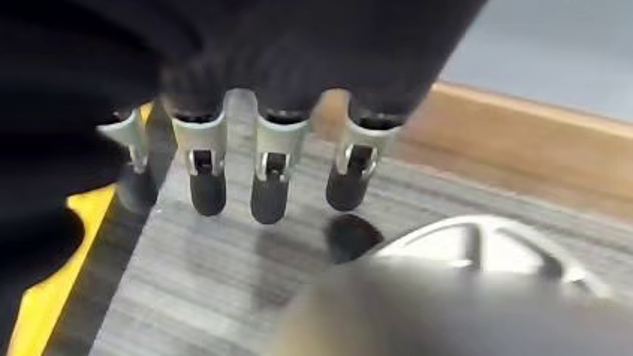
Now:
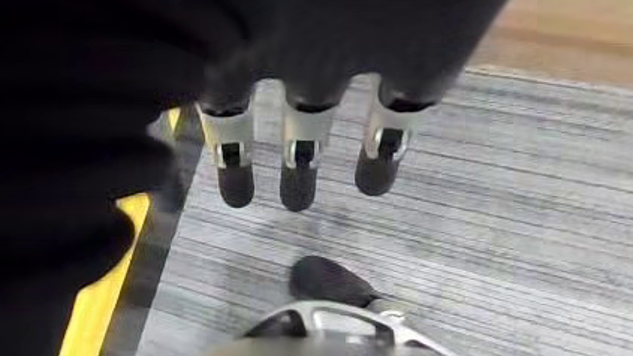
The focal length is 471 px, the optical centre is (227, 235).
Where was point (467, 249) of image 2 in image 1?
hidden
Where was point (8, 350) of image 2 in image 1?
on the gripper
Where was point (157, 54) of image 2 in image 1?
on the gripper
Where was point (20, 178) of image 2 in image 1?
on the gripper
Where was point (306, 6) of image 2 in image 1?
on the gripper
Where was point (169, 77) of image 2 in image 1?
on the gripper
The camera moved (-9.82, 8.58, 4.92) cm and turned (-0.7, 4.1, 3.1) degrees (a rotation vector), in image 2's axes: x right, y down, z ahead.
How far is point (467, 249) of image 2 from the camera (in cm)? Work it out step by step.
In image 1: hidden, so can't triangulate
Depth ~ 54.4 cm
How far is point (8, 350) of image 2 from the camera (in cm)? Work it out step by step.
In image 1: it moves with the camera, so can't triangulate
Depth ~ 7.2 cm
